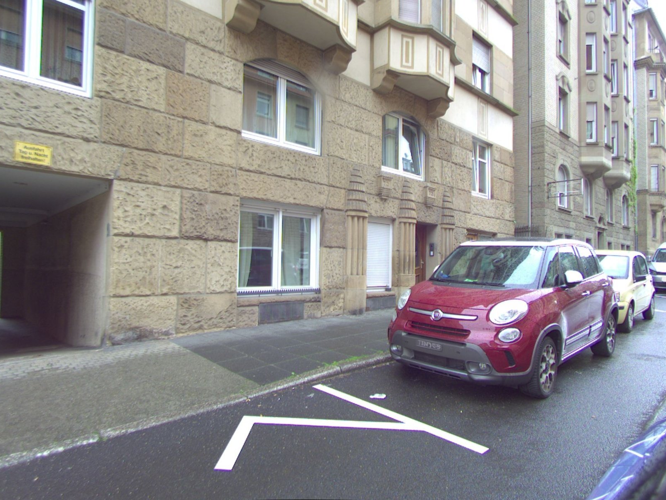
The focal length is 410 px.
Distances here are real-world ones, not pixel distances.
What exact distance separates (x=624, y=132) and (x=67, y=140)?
86.1 feet

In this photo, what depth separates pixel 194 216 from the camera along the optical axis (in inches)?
255

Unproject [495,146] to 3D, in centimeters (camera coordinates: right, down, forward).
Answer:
(533, -329, 1397)

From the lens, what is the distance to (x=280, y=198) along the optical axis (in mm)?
7694

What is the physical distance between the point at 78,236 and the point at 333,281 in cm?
490

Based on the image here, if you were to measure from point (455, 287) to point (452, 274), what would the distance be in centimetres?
112

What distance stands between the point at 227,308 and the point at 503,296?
441 centimetres

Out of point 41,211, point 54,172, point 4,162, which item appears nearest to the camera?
point 4,162

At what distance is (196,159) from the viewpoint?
21.5ft

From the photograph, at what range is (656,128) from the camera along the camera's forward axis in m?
33.7

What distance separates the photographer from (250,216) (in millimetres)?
9767

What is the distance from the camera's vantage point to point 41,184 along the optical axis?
20.7 ft

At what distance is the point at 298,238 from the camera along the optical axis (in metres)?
8.97

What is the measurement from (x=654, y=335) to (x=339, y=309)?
18.4ft

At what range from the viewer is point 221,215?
6.85 metres

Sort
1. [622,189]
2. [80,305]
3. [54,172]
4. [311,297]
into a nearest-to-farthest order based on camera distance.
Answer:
[54,172], [80,305], [311,297], [622,189]

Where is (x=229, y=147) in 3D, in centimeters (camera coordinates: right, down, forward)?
(-179, -169, 697)

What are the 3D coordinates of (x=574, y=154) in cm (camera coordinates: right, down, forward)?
(1088, -415, 1942)

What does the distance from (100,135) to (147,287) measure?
2184 mm

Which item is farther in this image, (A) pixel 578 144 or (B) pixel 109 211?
(A) pixel 578 144

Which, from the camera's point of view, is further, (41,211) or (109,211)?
(41,211)

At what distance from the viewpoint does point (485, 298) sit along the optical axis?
14.5 ft

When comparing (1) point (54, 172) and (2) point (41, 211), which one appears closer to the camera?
(1) point (54, 172)
